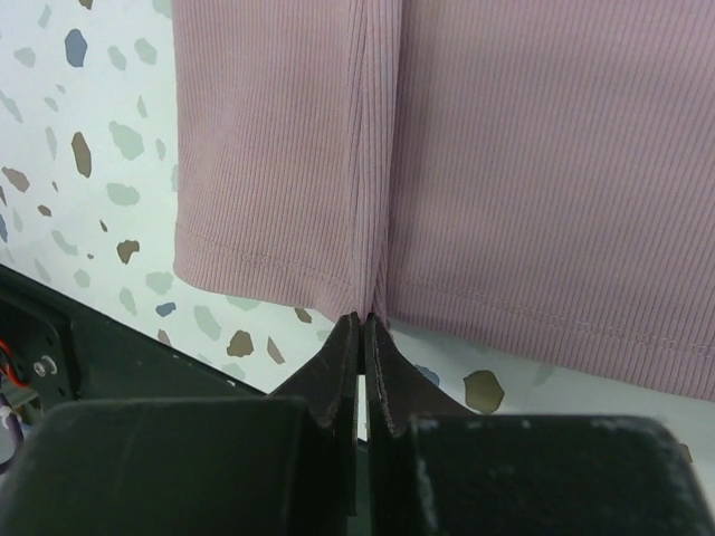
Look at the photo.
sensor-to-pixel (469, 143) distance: 12.4 cm
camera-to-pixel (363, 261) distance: 14.1 cm
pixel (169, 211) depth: 19.0 cm
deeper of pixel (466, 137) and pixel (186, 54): pixel (186, 54)
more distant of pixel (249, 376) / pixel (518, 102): pixel (249, 376)
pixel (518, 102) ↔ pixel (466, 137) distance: 1.6 cm
